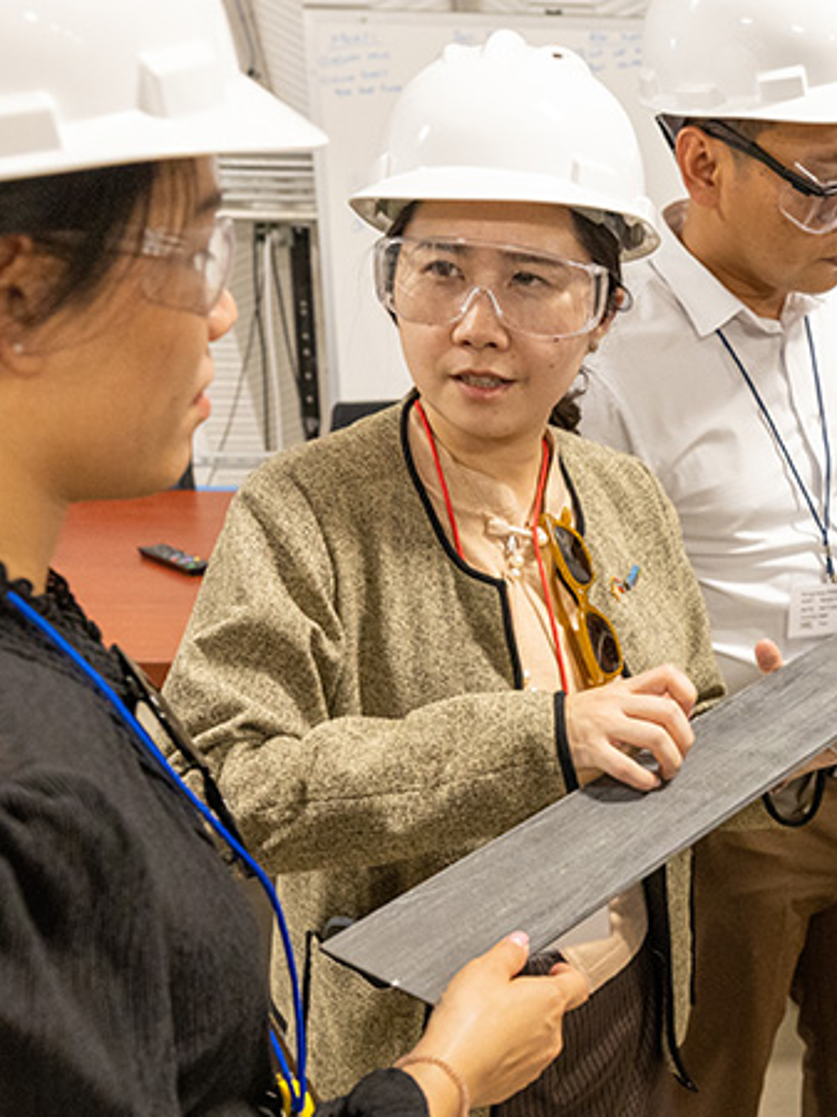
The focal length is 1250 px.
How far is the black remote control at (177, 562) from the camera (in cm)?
291.1
